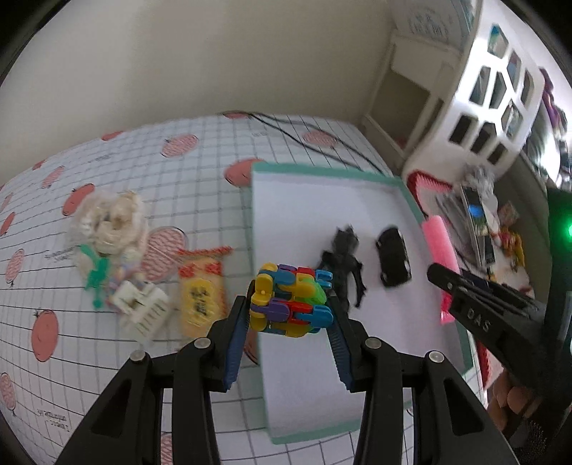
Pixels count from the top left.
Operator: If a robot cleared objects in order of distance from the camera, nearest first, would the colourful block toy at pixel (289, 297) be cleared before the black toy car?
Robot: yes
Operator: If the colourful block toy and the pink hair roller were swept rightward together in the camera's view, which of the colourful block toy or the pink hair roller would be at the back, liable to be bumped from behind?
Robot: the colourful block toy
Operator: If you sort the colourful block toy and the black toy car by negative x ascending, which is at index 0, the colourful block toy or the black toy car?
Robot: the black toy car
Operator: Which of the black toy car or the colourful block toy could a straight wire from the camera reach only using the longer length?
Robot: the black toy car
